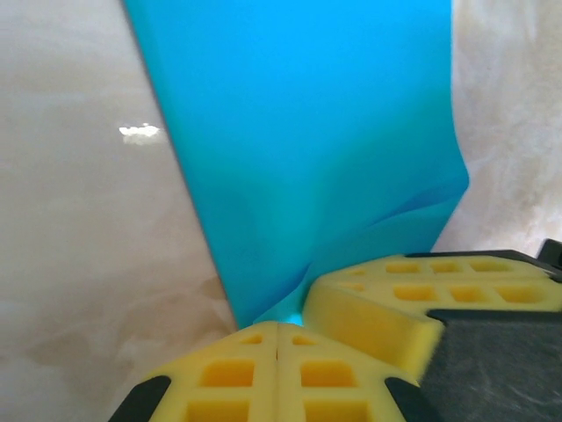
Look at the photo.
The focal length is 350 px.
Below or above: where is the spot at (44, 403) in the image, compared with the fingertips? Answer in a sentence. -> In the image, the spot at (44, 403) is below the fingertips.
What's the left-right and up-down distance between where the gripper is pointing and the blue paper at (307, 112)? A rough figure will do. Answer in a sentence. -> Go 0 inches to the right and 2 inches up.
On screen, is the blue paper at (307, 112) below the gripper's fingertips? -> No.
